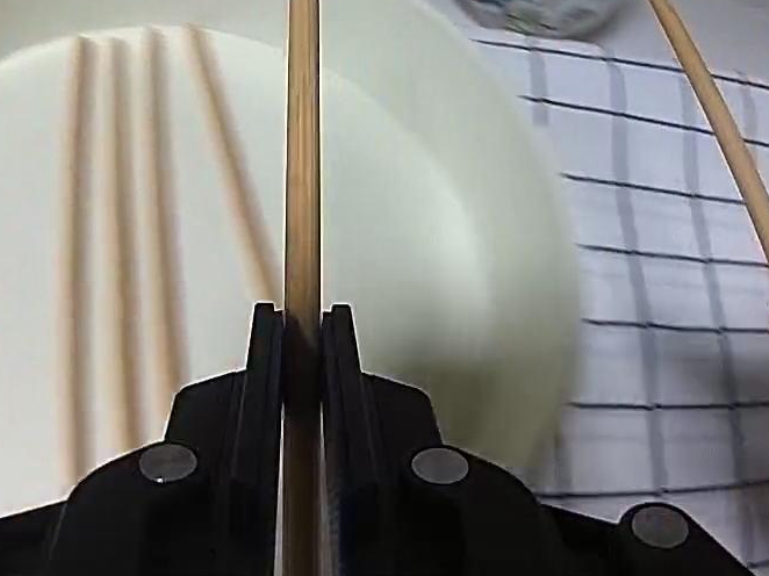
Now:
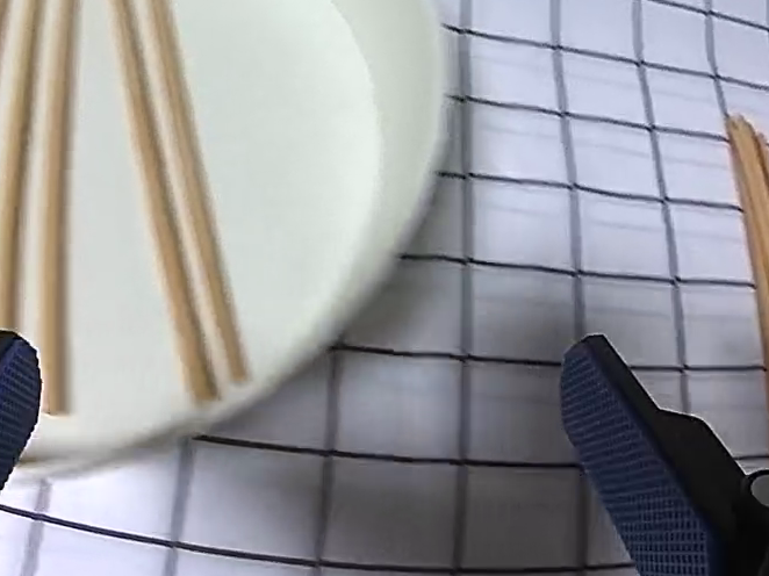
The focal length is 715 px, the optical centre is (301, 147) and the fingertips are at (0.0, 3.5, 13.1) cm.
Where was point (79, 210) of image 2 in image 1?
[192, 347]
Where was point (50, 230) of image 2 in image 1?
[165, 369]
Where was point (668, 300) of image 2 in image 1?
[729, 424]
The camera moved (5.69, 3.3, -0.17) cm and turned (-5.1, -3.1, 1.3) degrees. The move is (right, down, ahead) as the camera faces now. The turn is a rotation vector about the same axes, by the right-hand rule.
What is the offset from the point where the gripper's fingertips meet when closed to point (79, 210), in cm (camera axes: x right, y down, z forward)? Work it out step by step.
Match in image 1: (192, 347)
Lens distortion: small
Without the rotation = (192, 347) rotated by (5.1, 3.1, -1.3) degrees = (237, 281)
Disparity in x = 237 - 79 = 158 px
Pixels from centre = 237 - 301 = -64 px
Depth = (focal length · move right - pixels from centre · move ahead) / disparity = (715 · 5.69 - (-64) · (-0.17)) / 158 = (4068.35 - 10.88) / 158 = 4057.47 / 158 = 25.7 cm
Right of the camera ≈ -8.3 cm
Down from the camera ≈ 2.3 cm
Offset = (right, down, depth) - fingertips = (-8.3, 2.3, 25.7) - (0.0, 3.5, 13.1) = (-8.3, -1.2, 12.6) cm
Is that point where the fingertips would close? no
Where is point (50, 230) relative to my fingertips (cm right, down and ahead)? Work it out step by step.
Match in image 1: (165, 369)
Lens distortion: small
Without the rotation = (165, 369) rotated by (5.1, 3.1, -1.3) degrees = (212, 302)
Disparity in x = 212 - 50 = 162 px
Pixels from centre = 212 - 301 = -89 px
Depth = (focal length · move right - pixels from centre · move ahead) / disparity = (715 · 5.69 - (-89) · (-0.17)) / 162 = (4068.35 - 15.13) / 162 = 4053.22 / 162 = 25.0 cm
Right of the camera ≈ -9.2 cm
Down from the camera ≈ 3.0 cm
Offset = (right, down, depth) - fingertips = (-9.2, 3.0, 25.0) - (0.0, 3.5, 13.1) = (-9.2, -0.5, 11.9) cm
Is that point where the fingertips would close? no
